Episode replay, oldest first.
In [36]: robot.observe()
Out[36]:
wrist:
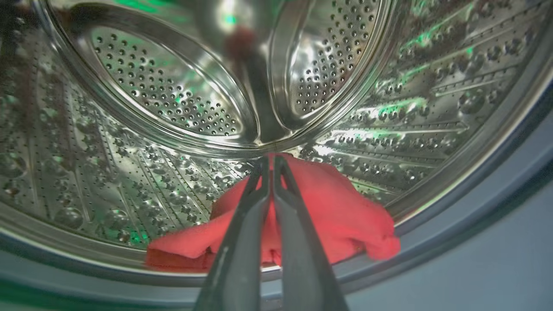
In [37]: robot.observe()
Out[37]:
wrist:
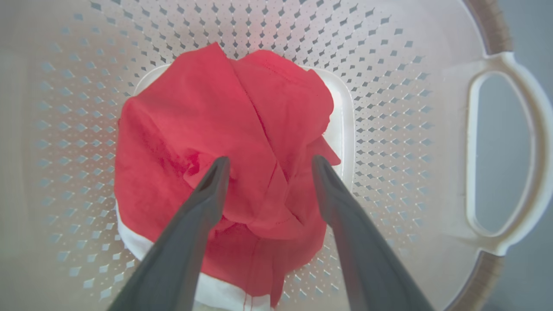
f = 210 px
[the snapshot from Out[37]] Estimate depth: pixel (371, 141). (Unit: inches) Roughly 9.6 inches.
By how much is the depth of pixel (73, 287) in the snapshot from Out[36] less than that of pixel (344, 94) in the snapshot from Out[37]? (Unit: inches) 5.1 inches.
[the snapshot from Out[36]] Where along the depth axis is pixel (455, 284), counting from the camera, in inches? Roughly 5.0 inches.
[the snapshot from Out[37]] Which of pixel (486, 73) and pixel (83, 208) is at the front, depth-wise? Pixel (486, 73).
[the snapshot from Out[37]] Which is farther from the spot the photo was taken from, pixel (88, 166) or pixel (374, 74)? Pixel (374, 74).
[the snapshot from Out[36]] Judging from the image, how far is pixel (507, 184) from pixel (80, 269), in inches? Roughly 11.1 inches.
